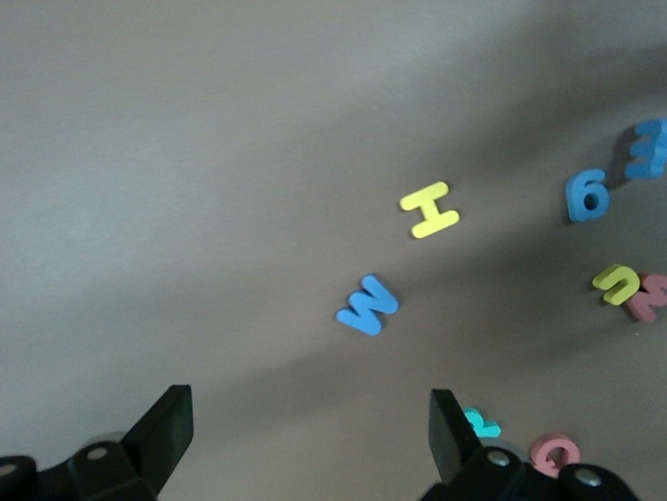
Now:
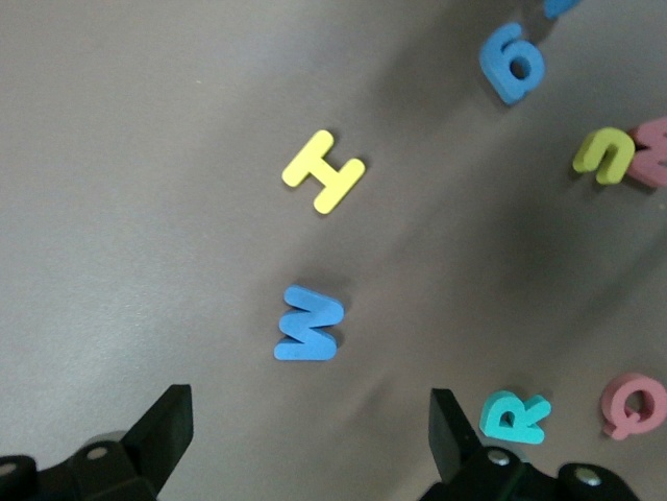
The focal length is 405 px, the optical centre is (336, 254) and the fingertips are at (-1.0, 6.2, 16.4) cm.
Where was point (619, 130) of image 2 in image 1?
[634, 272]
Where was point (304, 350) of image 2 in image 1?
[358, 322]
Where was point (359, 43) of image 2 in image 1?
[494, 135]
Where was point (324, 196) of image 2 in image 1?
[422, 226]
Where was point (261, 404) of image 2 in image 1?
[306, 344]
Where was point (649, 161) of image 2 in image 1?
[643, 301]
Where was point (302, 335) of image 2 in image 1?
[362, 311]
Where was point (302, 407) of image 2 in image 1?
[335, 359]
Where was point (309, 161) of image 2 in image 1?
[423, 198]
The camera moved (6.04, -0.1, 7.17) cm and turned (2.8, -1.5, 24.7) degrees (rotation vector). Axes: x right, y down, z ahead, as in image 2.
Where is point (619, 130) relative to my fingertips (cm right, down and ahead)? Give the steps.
Match in image 1: (634, 272)
Lens distortion: small
Without the rotation = (634, 272) rotated by (-2.8, 1.5, -24.7) degrees = (633, 161)
Disparity in y = 161 - 130 = 31 px
Pixels from centre = 161 - 254 = -93 px
Depth = (focal length * move down - pixels from centre * move ahead) / disparity = (405 * (-0.1) - (-93) * 7.17) / 31 = (-40.5 - (-666.81)) / 31 = 626.31 / 31 = 20.2 cm
Right of the camera ≈ 14.3 cm
Down from the camera ≈ -6.2 cm
From the fingertips = (right, down, depth) - fingertips = (14.3, -6.2, 20.2) - (-1.0, 6.2, 16.4) = (15.3, -12.4, 3.8) cm
Would the fingertips close on that exact spot? no
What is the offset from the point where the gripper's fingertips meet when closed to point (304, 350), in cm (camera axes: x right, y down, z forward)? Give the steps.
Match in image 1: (358, 322)
Lens distortion: small
Without the rotation = (358, 322) rotated by (-2.8, 1.5, -24.7) degrees = (400, 324)
Disparity in x = 400 - 304 = 96 px
Pixels from centre = 400 - 336 = 64 px
Depth = (focal length * move right - pixels from centre * move ahead) / disparity = (405 * 6.04 - 64 * 7.17) / 96 = (2446.2 - 458.88) / 96 = 1987.32 / 96 = 20.7 cm
Right of the camera = (x - centre x) * depth / focal length = (304 - 336) * 20.7 / 405 = -1.6 cm
Down from the camera = (y - centre y) * depth / focal length = (350 - 254) * 20.7 / 405 = 4.9 cm
From the fingertips = (right, down, depth) - fingertips = (-1.6, 4.9, 20.7) - (-1.0, 6.2, 16.4) = (-0.6, -1.3, 4.3) cm
Would the fingertips close on that exact spot? no
